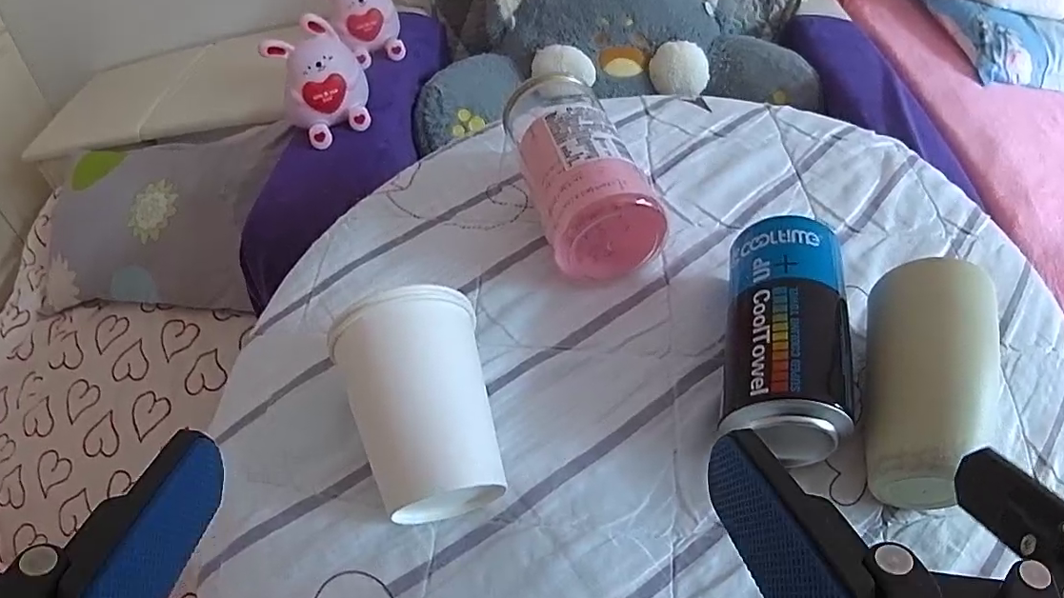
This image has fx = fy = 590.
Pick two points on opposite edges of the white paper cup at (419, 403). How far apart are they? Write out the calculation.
Real span ≈ 6.2 cm
Opposite edges: (352, 416), (487, 391)
Span in the image = √((487 - 352)² + (416 - 391)²) = 137 px
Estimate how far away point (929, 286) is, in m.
0.213
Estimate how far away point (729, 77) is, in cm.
79.8
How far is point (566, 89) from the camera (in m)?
0.365
